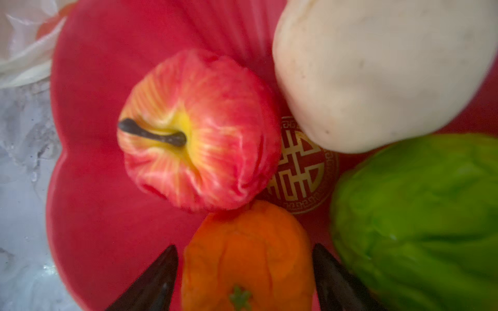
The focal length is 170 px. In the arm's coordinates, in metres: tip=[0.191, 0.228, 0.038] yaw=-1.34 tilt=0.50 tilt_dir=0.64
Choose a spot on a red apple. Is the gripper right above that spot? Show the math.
Red apple: pixel (199, 138)
Where the gripper would land: (246, 254)
Error right in the image ≈ -0.007 m
Error up in the image ≈ 0.056 m
Image right, in the arm's axes = (cos(yaw), sin(yaw)) = (cos(-1.34), sin(-1.34)) = (0.229, -0.973)
Image up, in the arm's axes = (-sin(yaw), cos(yaw)) = (0.973, 0.229)
Move = error right × image right + error up × image up = -0.007 × (0.229, -0.973) + 0.056 × (0.973, 0.229) = (0.053, 0.020) m
Goal = tip + move = (0.191, 0.228) + (0.053, 0.020) = (0.244, 0.248) m
Length of the move = √(0.053² + 0.020²) = 0.057 m
Lined up (within 0.02 m)? 0.057 ≥ 0.02, so no
